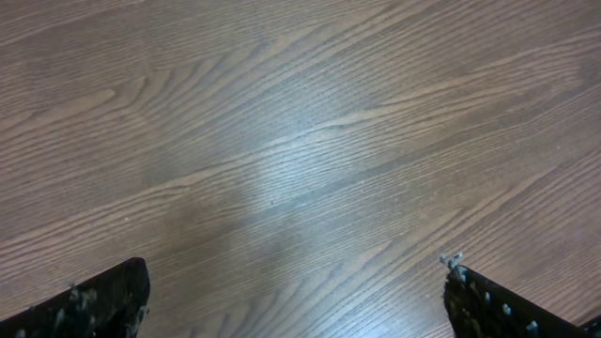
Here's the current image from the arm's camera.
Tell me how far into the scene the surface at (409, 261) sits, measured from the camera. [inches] 14.8 in.
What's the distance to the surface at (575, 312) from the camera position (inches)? 15.8 in.
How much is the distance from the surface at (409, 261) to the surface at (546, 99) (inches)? 11.8 in.
